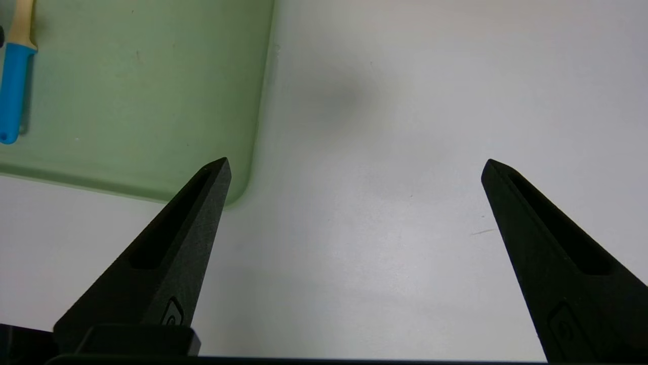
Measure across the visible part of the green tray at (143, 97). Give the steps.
Real span ≈ 18.9 cm
Edge pixels: (30, 75), (258, 106)
Span in the image = √((258 - 30)² + (106 - 75)²) = 230 px
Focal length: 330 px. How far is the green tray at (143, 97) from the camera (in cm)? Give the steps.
Distance from the camera = focal length × real span / span in the image = 330 × 18.9 / 230 = 27.1 cm
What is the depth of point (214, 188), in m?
0.103
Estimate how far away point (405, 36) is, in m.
0.260
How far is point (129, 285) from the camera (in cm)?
6.7
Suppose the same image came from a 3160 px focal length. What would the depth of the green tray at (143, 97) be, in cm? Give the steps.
Distance from the camera = focal length × real span / span in the image = 3160 × 18.9 / 230 = 259.7 cm
